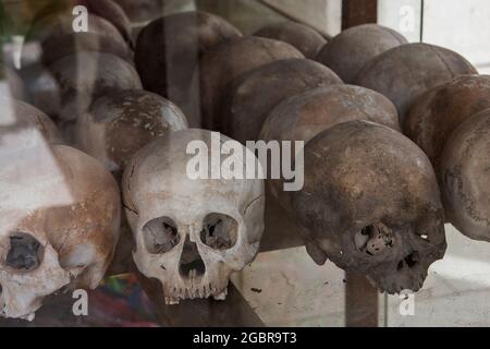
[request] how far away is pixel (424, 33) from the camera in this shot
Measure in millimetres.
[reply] approximately 1523 millimetres
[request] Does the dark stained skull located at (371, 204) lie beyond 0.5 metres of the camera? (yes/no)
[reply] yes
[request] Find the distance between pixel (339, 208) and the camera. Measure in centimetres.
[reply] approximately 109.8 centimetres
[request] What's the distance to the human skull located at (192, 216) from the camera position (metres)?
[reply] approximately 1.105 metres
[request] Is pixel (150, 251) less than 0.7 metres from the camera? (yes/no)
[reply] no
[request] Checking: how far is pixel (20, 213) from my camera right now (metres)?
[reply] approximately 1.042 metres
